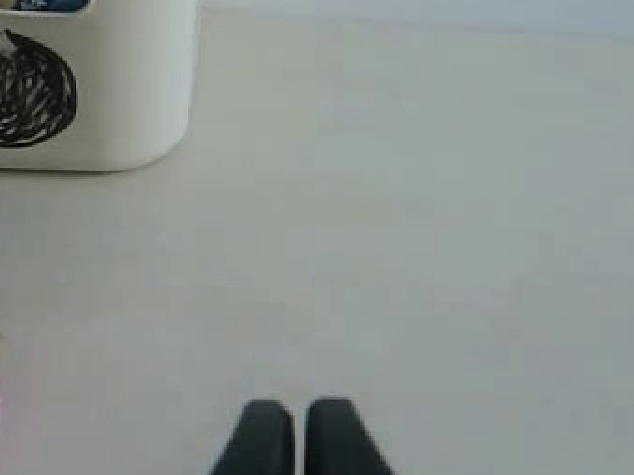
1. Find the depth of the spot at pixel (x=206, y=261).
42.7 cm.
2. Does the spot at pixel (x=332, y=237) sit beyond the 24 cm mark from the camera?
Yep.
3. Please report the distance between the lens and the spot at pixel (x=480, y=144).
53.4 cm.
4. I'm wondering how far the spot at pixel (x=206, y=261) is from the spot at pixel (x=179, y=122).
10.0 cm.
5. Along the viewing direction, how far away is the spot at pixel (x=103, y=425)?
34.6 cm.
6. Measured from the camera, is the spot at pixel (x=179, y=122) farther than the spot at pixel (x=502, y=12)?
Nope.
